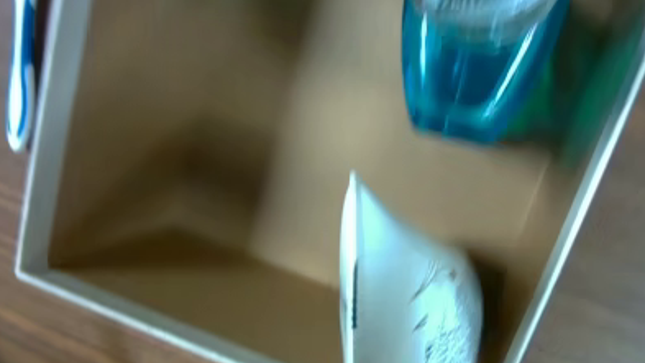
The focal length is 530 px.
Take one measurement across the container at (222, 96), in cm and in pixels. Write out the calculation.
Physical size ≈ 19.0 cm
Edges: (46, 41), (594, 190)
Size in pixels = sqrt((594 - 46)^2 + (190 - 41)^2) = 568 px
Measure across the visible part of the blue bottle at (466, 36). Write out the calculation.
Physical size ≈ 4.7 cm
Edges: (402, 36), (557, 36)
Size in pixels = 557 - 402 = 155 px
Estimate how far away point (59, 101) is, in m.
0.193
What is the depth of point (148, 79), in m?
0.238
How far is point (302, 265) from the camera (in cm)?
28.9
